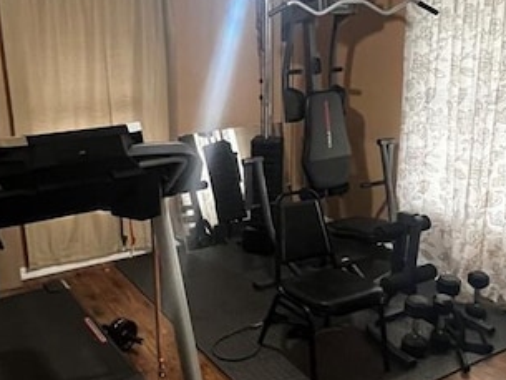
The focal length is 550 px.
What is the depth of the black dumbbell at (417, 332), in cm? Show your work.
Endpoints: (417, 299), (416, 359)
Actual size ≈ 31.3 cm
Size in pixels = √((417 - 416)² + (359 - 299)²) = 60 px
Distance = focal length × actual size / size in pixels = 550 × 31.3 / 60 = 286.9 cm
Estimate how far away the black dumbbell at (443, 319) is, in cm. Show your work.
Endpoints: (440, 294), (446, 350)
Actual size ≈ 29.5 cm
Size in pixels = √((446 - 440)² + (350 - 294)²) = 56 px
Distance = focal length × actual size / size in pixels = 550 × 29.5 / 56 = 289.7 cm
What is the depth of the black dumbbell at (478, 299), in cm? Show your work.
Endpoints: (480, 270), (476, 320)
Actual size ≈ 25.8 cm
Size in pixels = √((480 - 476)² + (320 - 270)²) = 50 px
Distance = focal length × actual size / size in pixels = 550 × 25.8 / 50 = 283.8 cm
